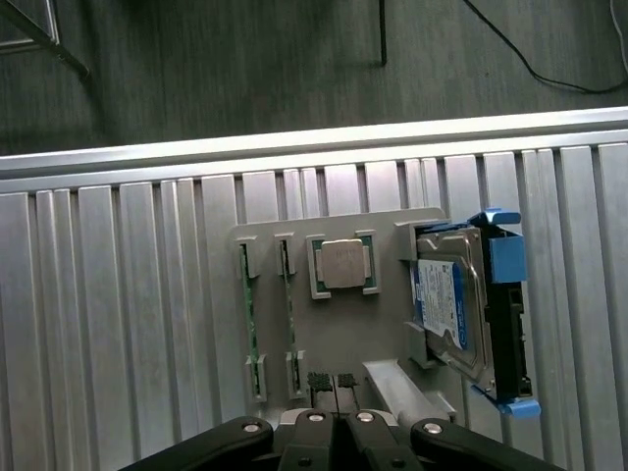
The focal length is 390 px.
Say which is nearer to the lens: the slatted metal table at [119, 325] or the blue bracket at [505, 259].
The blue bracket.
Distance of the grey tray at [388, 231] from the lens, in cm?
37 centimetres.
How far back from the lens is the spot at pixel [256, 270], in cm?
36 centimetres.
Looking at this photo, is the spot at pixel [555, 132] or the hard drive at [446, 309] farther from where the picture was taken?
The spot at pixel [555, 132].
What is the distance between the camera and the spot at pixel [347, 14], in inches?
50 inches.
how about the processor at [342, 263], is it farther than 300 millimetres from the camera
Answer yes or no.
Yes.
